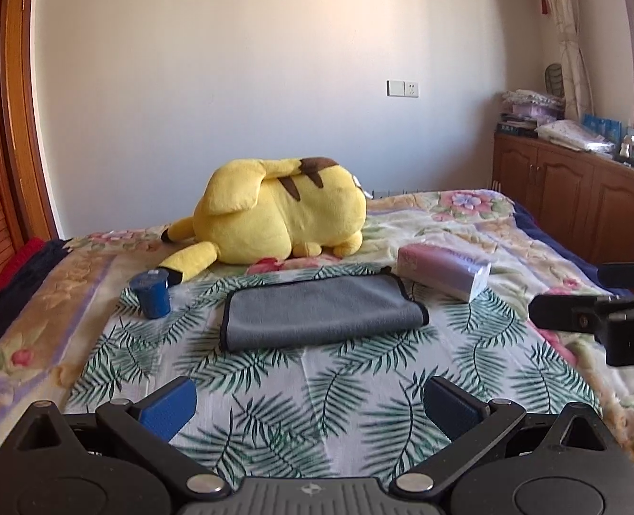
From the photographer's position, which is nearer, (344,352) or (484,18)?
(344,352)

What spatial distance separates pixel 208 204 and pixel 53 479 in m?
0.660

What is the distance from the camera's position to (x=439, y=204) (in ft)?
3.438

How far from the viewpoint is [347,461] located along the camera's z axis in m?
0.287

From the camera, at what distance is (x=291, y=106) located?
62.45 inches

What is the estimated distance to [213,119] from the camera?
1.548 meters

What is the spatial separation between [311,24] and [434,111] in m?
0.759

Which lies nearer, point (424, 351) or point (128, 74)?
point (424, 351)

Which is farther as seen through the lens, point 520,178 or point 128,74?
point 520,178

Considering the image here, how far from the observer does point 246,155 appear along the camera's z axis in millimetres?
1644

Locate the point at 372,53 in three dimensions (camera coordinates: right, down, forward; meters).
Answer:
(0.272, -1.016, 1.529)

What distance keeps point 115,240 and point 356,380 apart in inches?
31.41

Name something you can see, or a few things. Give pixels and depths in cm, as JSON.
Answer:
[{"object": "floral bedspread", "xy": [32, 333], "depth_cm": 46.6}, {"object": "palm-leaf print cloth", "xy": [290, 396], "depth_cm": 37.1}]

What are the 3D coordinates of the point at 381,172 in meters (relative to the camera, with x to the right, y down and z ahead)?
(0.332, -0.441, 1.781)

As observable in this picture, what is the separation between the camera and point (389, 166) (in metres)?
1.773

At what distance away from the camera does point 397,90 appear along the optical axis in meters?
1.618

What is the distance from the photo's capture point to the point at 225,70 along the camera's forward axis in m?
1.460

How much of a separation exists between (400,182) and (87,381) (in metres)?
1.707
